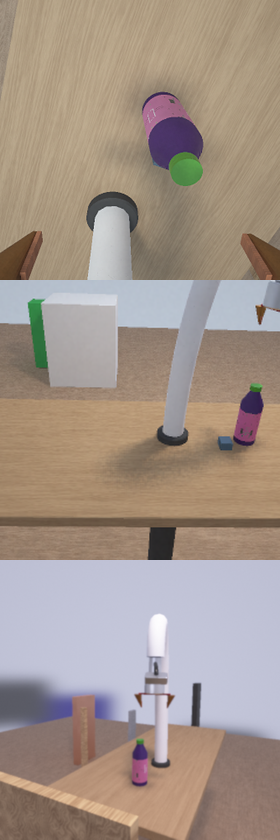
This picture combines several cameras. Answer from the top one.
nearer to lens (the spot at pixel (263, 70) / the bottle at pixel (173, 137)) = bottle at pixel (173, 137)
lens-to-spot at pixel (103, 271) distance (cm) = 35
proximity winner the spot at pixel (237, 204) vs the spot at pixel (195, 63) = spot at pixel (195, 63)
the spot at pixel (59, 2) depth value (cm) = 35
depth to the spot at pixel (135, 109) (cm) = 42
